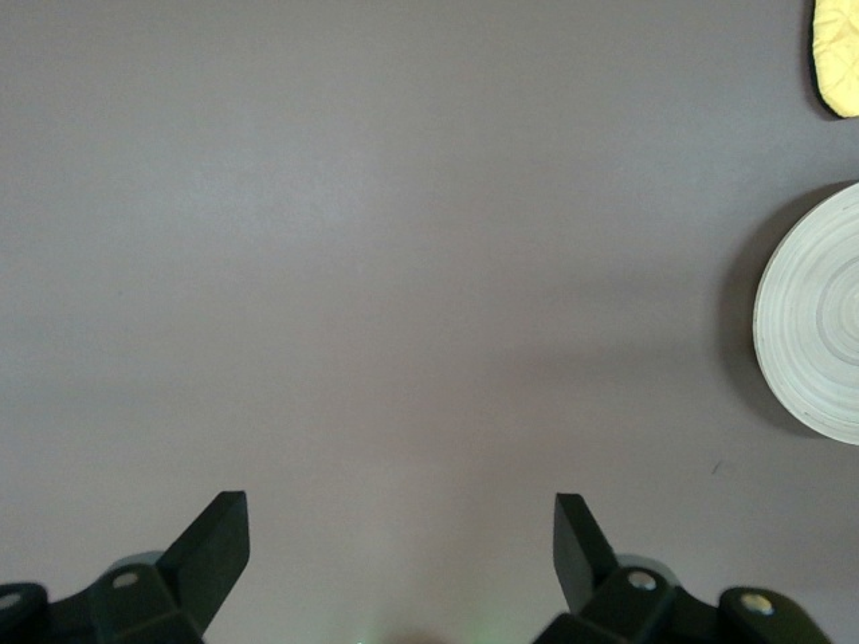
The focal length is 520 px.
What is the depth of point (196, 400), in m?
0.637
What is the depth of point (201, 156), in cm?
58.4
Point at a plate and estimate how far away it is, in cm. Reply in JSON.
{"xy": [807, 302], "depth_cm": 57.6}
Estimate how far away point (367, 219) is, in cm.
59.1
